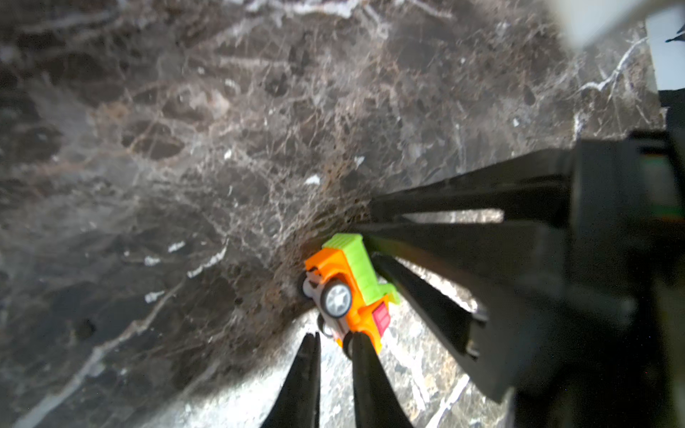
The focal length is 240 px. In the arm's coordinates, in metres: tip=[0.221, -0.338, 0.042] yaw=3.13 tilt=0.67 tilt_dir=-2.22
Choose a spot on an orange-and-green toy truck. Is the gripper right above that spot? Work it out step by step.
Orange-and-green toy truck: at (346, 282)
Where the gripper would land: (331, 338)
Gap right in the picture ≈ 0.006 m
Gap up in the picture ≈ 0.022 m
Picture right, in the arm's axes = (cos(yaw), sin(yaw)) = (cos(3.13), sin(3.13)) = (-1.000, 0.012)
Picture up, in the arm's axes = (-sin(yaw), cos(yaw)) = (-0.012, -1.000)
Move = gap right * picture right + gap up * picture up = 0.006 * (-1.000, 0.012) + 0.022 * (-0.012, -1.000) = (-0.006, -0.022) m
Goal = tip + move = (0.221, -0.338) + (-0.006, -0.022) = (0.215, -0.360) m
Length of the move = sqrt((-0.006)^2 + (-0.022)^2) = 0.023 m
Lined up (within 0.02 m)? 0.023 >= 0.02, so no
